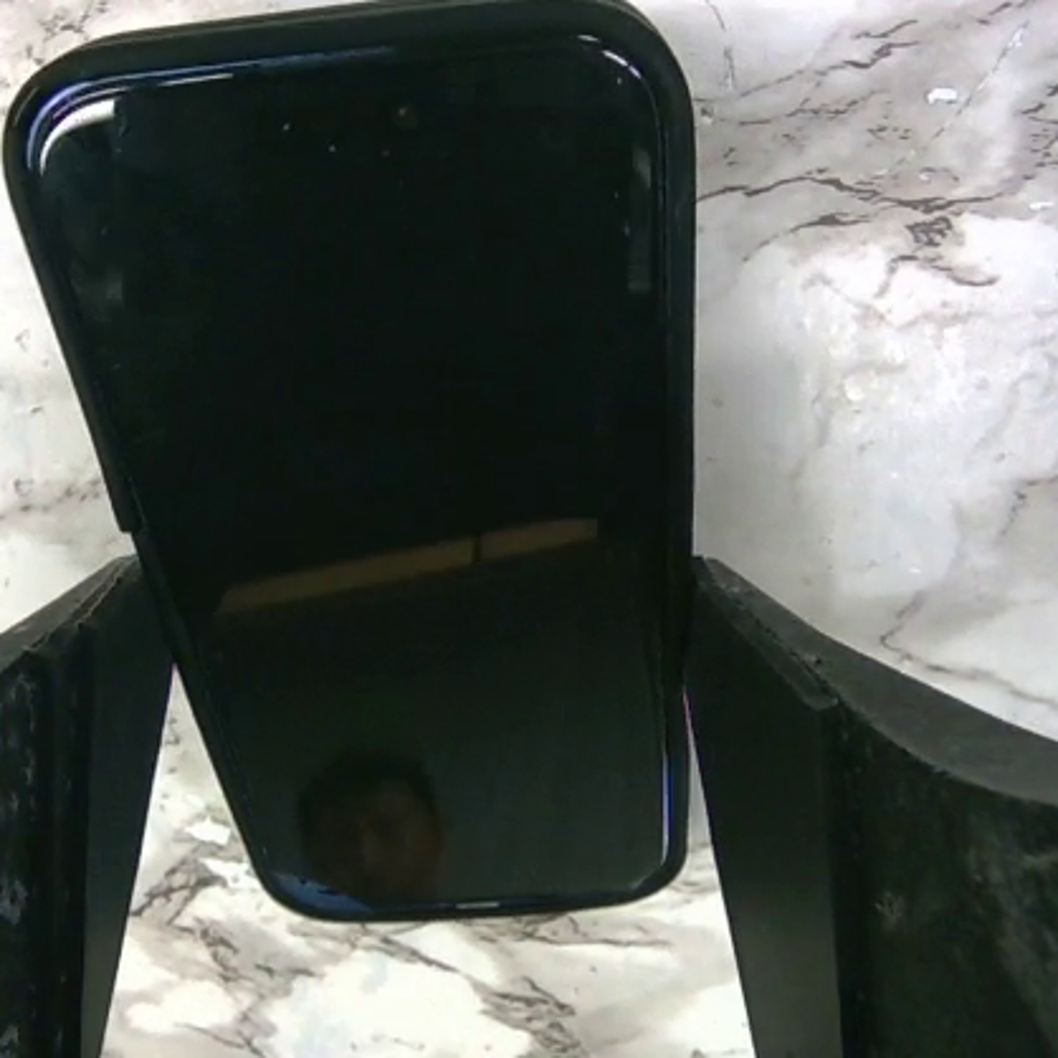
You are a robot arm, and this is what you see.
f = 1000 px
Planning a pinch grasp: is the phone narrower than the 0.15m finger gap? yes
Please tell me the depth of the phone as seen from the camera. Roughly is fine. Reply in plain English. About 0.12m from the camera.
